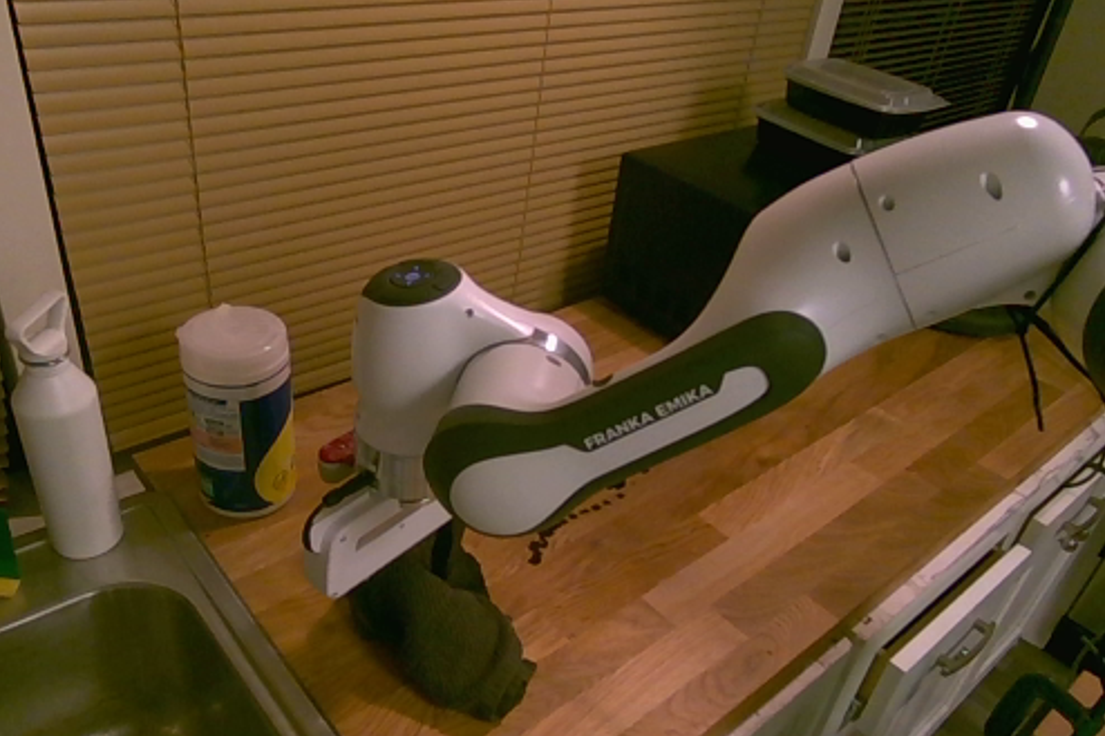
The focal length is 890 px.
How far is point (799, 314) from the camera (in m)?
0.506
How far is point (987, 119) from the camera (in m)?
0.497
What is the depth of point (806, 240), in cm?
51.4
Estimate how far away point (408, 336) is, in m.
0.608
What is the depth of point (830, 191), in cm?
52.1
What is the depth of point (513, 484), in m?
0.551
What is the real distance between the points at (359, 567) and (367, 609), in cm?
7.5
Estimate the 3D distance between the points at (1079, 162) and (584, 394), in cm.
29.0
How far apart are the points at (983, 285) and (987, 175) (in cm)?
6.1
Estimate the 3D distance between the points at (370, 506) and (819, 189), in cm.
39.2
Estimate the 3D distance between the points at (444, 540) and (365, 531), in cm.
13.5
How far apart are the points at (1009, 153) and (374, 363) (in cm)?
40.3
